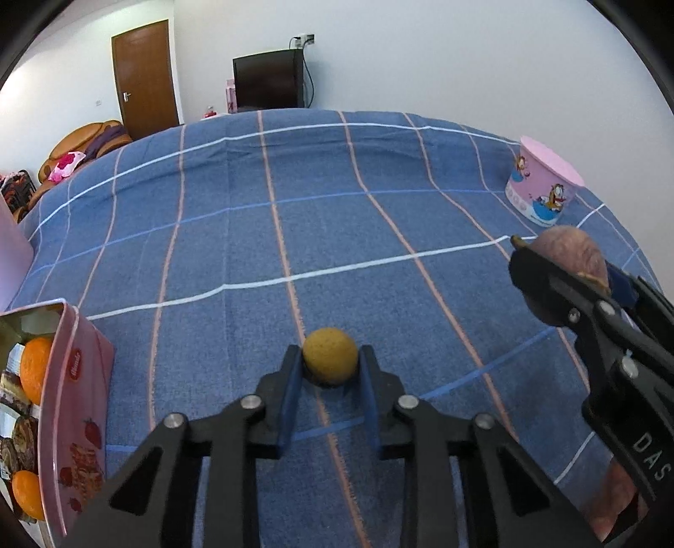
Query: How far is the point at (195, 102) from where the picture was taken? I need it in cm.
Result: 231.3 centimetres
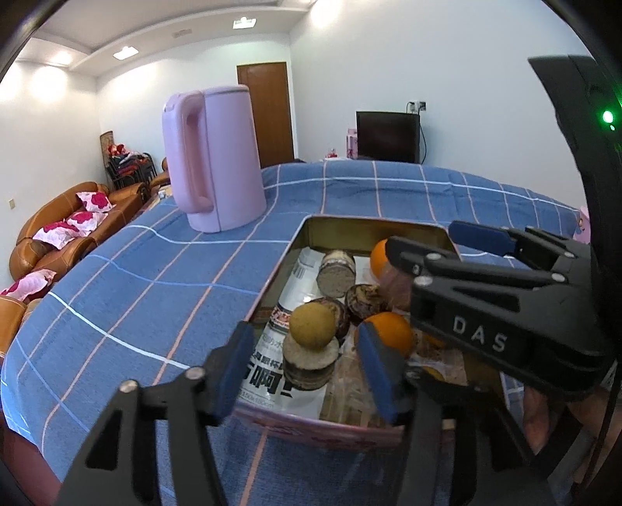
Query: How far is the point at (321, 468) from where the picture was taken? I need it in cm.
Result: 9.4 centimetres
